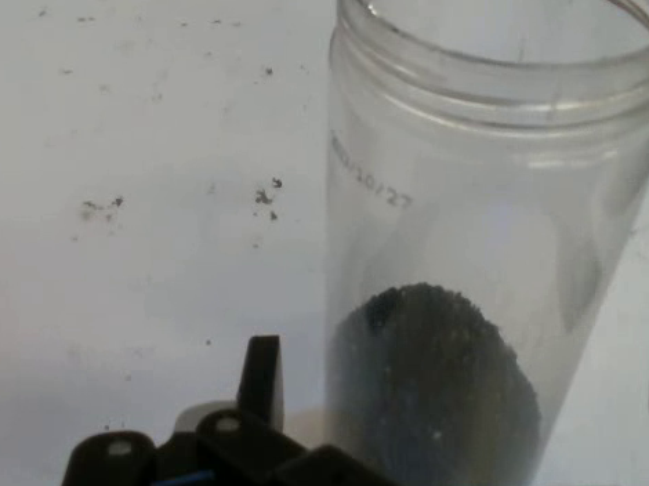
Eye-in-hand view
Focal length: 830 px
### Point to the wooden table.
No wooden table in view

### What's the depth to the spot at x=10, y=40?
Approximately 444 millimetres

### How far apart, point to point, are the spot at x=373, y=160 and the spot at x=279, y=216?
Approximately 205 millimetres

